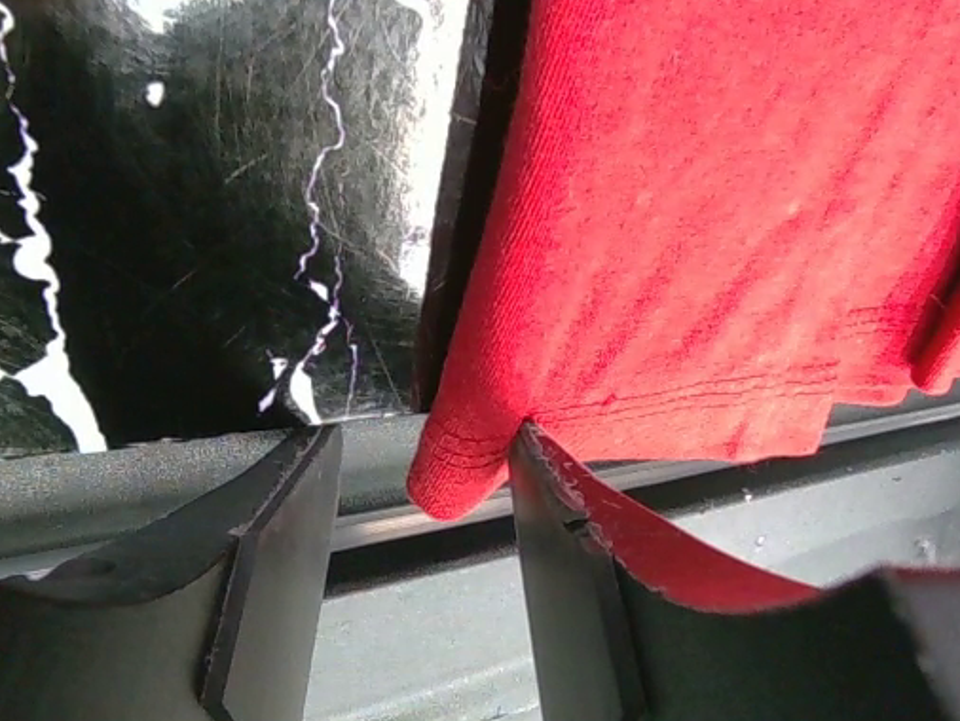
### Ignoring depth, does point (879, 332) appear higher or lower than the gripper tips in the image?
Higher.

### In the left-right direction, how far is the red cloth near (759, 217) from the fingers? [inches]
2.7 in right.

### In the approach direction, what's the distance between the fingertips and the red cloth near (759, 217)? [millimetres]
32 mm.

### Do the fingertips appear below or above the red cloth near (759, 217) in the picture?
Below.

